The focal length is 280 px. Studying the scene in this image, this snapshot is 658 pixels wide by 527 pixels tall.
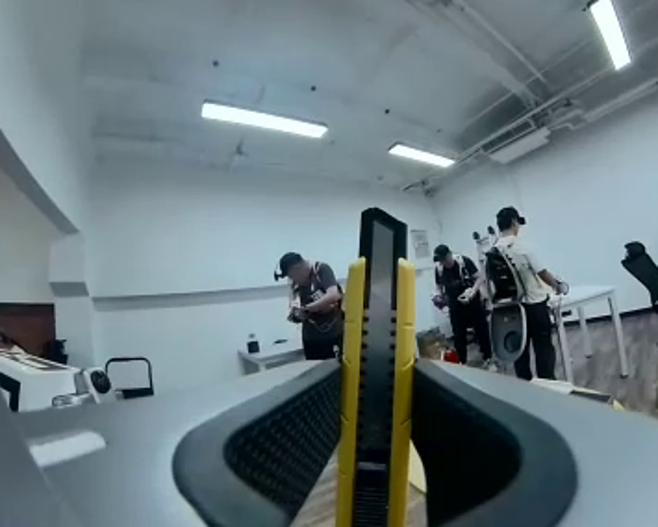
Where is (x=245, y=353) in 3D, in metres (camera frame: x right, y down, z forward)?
(-0.856, 0.916, 2.853)

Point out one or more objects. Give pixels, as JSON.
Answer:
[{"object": "knife", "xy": [371, 464]}]

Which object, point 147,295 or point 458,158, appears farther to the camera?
point 458,158

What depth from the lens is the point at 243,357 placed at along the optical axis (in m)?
3.145

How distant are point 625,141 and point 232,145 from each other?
4.831 meters

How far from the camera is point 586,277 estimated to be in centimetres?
270.7

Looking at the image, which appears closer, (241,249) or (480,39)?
(480,39)

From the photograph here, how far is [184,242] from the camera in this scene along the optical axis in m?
3.038

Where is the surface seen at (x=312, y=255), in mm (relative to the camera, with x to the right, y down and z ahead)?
(-221, -107, 3688)

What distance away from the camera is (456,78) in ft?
8.082

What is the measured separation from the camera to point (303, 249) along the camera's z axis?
364.1cm

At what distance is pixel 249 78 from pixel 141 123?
1312mm

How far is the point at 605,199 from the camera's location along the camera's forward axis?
2.369 meters

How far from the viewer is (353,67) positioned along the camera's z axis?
2303 millimetres

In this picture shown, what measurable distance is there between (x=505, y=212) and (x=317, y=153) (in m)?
2.569

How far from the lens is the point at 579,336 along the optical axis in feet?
7.958

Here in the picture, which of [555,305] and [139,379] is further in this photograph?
[139,379]

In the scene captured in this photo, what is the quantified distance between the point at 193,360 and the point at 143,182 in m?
2.009
